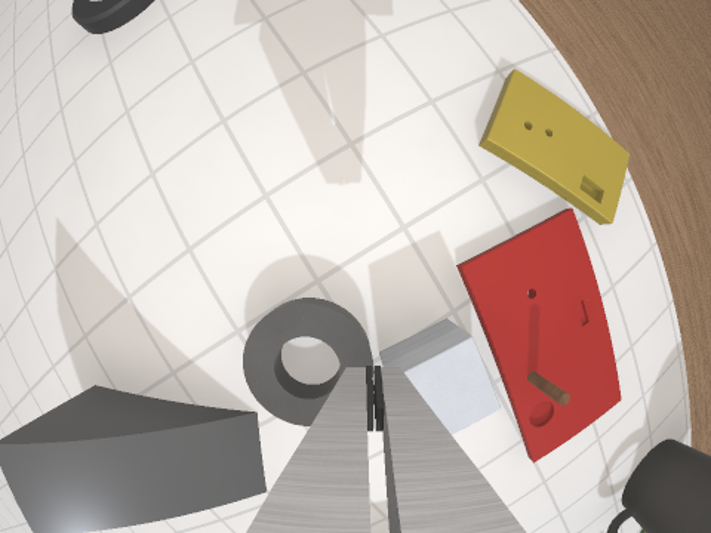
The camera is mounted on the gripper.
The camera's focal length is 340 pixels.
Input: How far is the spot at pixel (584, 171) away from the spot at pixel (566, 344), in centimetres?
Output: 10
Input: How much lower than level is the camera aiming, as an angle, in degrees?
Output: 87
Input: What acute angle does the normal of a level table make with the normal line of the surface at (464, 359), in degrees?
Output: 0
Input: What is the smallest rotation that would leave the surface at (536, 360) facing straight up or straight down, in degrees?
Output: 0
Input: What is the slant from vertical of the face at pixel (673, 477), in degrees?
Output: 4
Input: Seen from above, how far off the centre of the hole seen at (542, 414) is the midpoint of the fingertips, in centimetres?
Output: 12
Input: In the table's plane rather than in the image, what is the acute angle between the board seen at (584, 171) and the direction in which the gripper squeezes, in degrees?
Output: 25
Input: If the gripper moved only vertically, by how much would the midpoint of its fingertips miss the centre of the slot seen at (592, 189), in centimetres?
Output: 15
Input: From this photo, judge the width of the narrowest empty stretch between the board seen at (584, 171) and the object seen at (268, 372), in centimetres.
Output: 11
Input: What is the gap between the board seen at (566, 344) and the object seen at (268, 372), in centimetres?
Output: 6
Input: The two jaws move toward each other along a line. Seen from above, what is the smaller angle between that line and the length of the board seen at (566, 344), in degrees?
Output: 64
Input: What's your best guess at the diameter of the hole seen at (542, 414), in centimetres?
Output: 2
